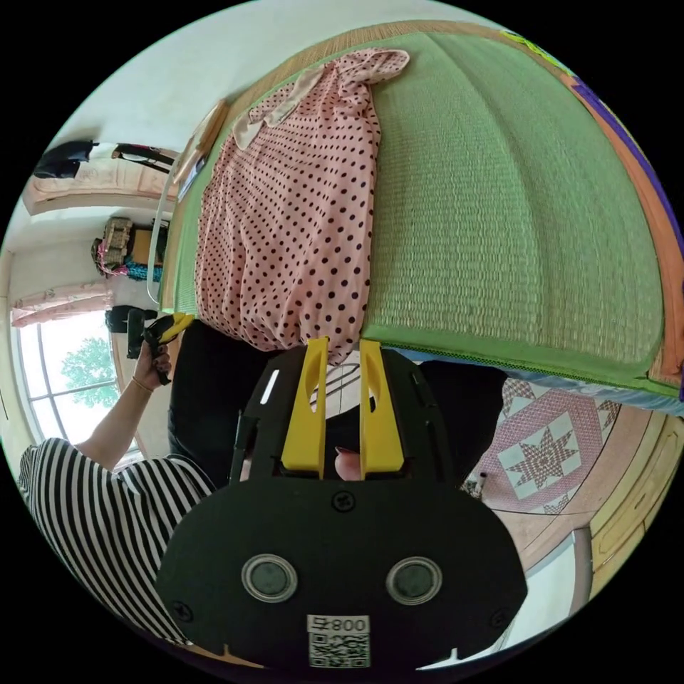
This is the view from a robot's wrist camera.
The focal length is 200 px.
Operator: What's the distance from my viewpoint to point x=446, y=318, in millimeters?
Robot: 136 mm or so.
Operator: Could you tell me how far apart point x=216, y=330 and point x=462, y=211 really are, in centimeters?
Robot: Around 45.2 cm, point to point.
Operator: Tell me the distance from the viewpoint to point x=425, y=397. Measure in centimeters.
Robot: Maybe 8.1 cm.
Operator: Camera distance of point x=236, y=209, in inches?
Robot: Depth: 10.6 in.
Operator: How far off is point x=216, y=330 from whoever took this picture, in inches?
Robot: Approximately 14.9 in.
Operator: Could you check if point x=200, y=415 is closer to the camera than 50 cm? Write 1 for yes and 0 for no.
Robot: 1
